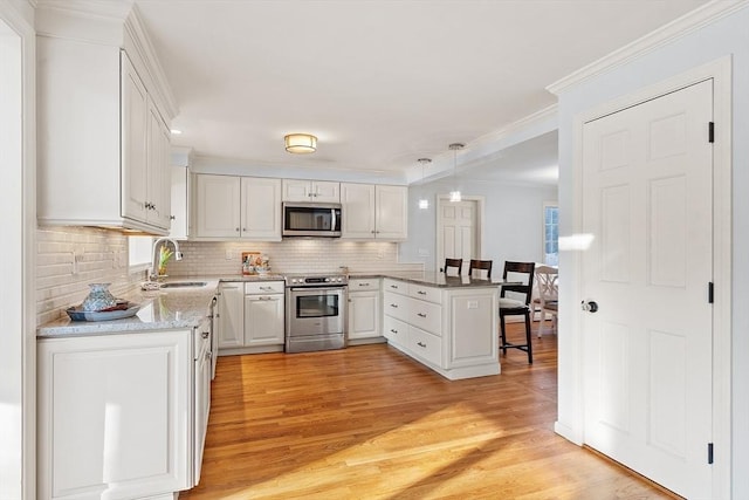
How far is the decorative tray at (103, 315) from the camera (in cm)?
197.8
